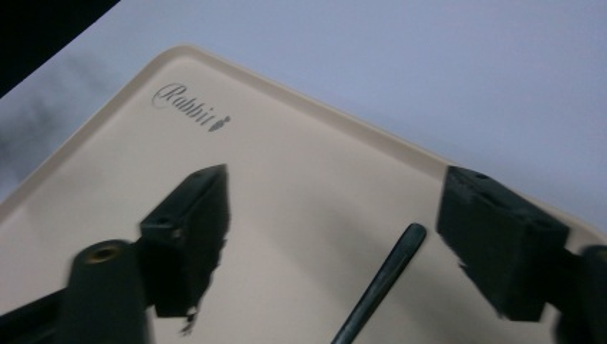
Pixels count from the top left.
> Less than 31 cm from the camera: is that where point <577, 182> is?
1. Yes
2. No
1.
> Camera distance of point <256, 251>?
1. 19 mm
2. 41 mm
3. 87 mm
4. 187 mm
4.
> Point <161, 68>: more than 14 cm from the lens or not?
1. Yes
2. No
1.
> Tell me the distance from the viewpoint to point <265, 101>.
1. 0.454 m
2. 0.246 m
2.
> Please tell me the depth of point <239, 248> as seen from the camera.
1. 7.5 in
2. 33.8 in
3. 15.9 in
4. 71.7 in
1.
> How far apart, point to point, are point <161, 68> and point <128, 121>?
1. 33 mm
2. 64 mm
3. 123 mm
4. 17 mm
2.
